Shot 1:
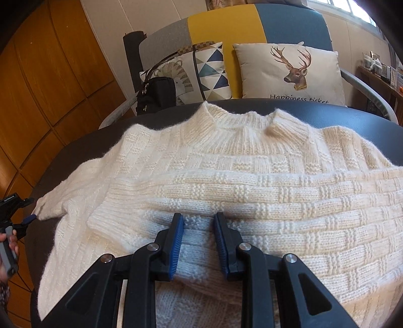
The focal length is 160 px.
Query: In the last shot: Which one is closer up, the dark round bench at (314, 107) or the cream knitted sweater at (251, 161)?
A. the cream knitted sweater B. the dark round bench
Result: A. the cream knitted sweater
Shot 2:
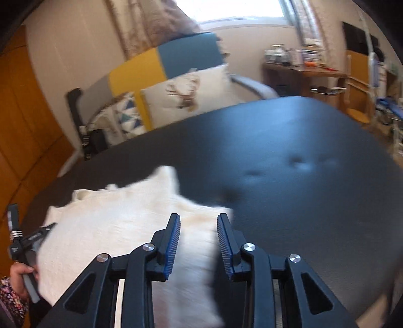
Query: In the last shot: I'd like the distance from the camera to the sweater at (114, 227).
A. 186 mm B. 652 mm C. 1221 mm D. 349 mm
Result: A. 186 mm
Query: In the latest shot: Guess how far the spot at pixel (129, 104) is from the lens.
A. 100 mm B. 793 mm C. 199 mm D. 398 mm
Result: B. 793 mm
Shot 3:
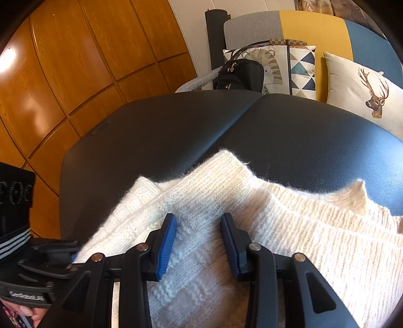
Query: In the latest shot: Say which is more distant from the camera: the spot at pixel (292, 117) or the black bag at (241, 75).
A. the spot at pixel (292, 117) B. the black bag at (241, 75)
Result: B. the black bag at (241, 75)
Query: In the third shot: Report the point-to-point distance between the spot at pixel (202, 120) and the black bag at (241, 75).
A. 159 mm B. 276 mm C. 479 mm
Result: C. 479 mm
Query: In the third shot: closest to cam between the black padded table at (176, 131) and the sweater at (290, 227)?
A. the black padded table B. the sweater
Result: B. the sweater
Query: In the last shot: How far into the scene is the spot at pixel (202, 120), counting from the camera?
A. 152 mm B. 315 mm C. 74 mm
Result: B. 315 mm
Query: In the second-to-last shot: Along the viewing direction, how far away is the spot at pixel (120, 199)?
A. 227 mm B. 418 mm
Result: A. 227 mm
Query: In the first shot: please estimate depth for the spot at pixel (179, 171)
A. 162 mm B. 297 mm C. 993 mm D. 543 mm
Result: A. 162 mm
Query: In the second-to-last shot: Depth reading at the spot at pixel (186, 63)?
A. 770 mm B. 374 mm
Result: A. 770 mm
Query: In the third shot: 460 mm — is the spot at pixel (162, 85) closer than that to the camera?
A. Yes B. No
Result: B. No
